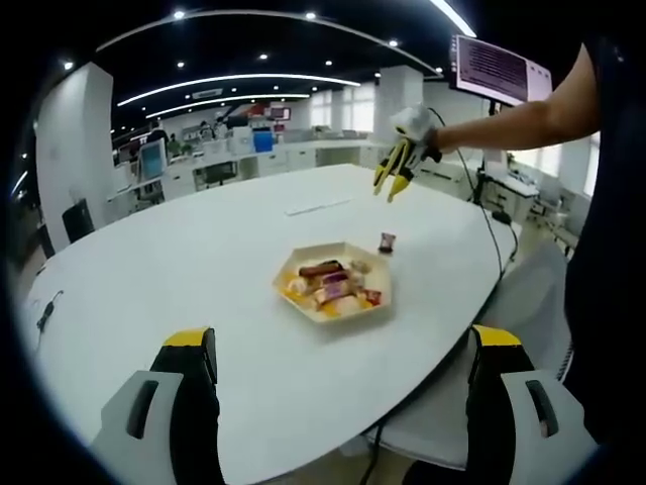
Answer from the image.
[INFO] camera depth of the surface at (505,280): 374 mm.
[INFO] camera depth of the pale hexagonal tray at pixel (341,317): 294 mm.
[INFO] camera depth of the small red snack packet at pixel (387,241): 520 mm.
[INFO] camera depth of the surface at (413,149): 402 mm.
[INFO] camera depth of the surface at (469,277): 414 mm.
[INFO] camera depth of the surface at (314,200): 801 mm.
